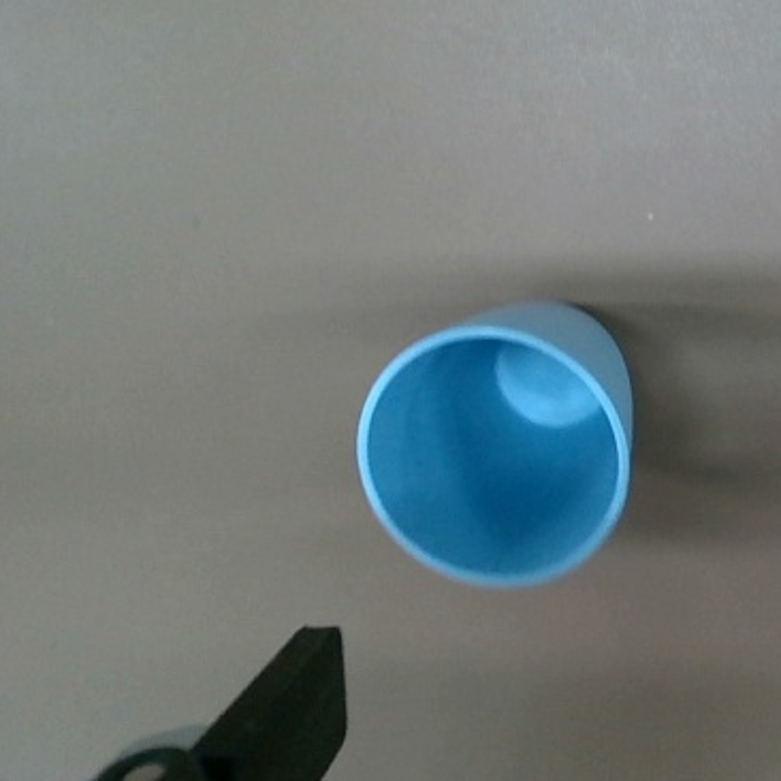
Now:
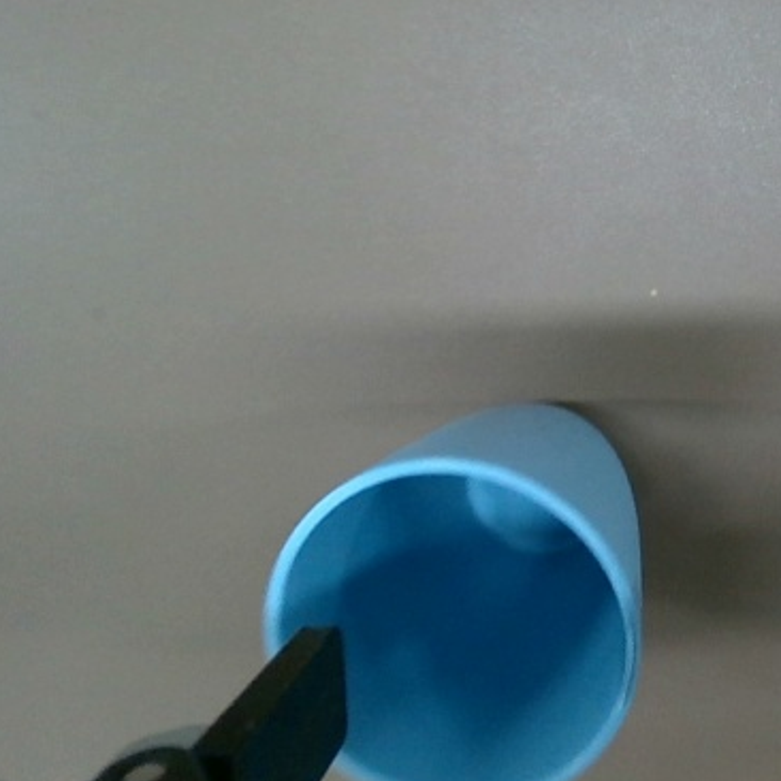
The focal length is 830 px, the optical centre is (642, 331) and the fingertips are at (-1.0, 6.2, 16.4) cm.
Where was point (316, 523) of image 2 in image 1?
[388, 382]
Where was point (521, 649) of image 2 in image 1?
[536, 489]
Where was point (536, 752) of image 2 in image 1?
[545, 549]
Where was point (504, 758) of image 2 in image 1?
[520, 552]
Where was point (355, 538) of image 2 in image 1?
[416, 399]
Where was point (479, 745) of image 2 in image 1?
[502, 544]
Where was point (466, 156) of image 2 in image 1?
[498, 100]
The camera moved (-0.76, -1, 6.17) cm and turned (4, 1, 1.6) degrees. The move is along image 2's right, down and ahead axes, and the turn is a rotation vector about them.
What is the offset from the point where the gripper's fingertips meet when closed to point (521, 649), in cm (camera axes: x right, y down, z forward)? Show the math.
In image 1: (536, 489)
Lens distortion: small
Without the rotation = (536, 489) rotated by (-4, -1, -1.6) degrees = (525, 554)
Shift in y = 554 − 649 = -95 px
Pixels from centre = 554 − 331 = 223 px
Depth = (focal length × move down − pixels from centre × move ahead) ÷ shift = (830 × (-1) − 223 × 6.17) ÷ (-95) = (-830 − 1375.91) ÷ (-95) = -2205.91 ÷ (-95) = 23.2 cm
Right of the camera = (x − centre x) × depth ÷ focal length = (521 − 642) × 23.2 ÷ 830 = -3.4 cm
Down from the camera = (y − centre y) × depth ÷ focal length = (649 − 331) × 23.2 ÷ 830 = 8.9 cm
Offset = (right, down, depth) − fingertips = (-3.4, 8.9, 23.2) − (-1.0, 6.2, 16.4) = (-2.4, 2.7, 6.8) cm
Would the fingertips close on that exact spot? no
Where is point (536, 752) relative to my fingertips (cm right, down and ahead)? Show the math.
In image 1: (545, 549)
Lens distortion: small
Without the rotation = (545, 549) rotated by (-4, -1, -1.6) degrees = (535, 616)
Shift in y = 616 − 752 = -136 px
Pixels from centre = 616 − 331 = 285 px
Depth = (focal length × move down − pixels from centre × move ahead) ÷ shift = (830 × (-1) − 285 × 6.17) ÷ (-136) = (-830 − 1758.45) ÷ (-136) = -2588.45 ÷ (-136) = 19.0 cm
Right of the camera = (x − centre x) × depth ÷ focal length = (536 − 642) × 19.0 ÷ 830 = -2.4 cm
Down from the camera = (y − centre y) × depth ÷ focal length = (752 − 331) × 19.0 ÷ 830 = 9.6 cm
Offset = (right, down, depth) − fingertips = (-2.4, 9.6, 19.0) − (-1.0, 6.2, 16.4) = (-1.4, 3.4, 2.6) cm
Would the fingertips close on that exact spot? no
